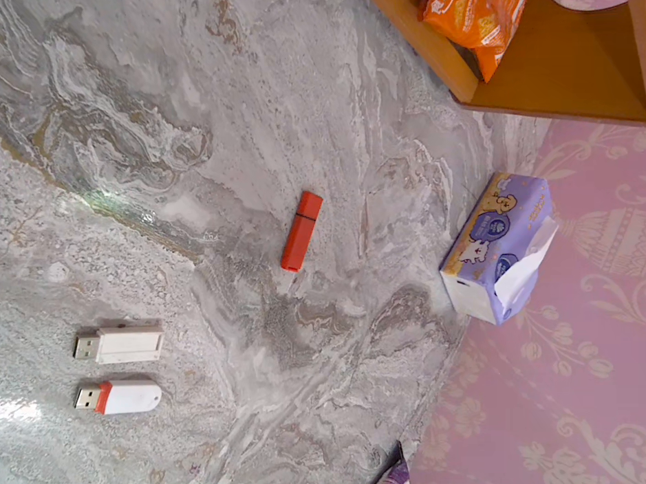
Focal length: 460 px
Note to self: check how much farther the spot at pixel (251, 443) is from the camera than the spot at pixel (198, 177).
~10.9 cm.
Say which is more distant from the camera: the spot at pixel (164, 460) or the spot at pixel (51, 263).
The spot at pixel (164, 460).
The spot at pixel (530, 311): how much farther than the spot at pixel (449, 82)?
~28.4 cm.
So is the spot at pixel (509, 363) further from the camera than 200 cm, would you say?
No.
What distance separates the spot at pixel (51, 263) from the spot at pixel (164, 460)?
~16.5 cm.
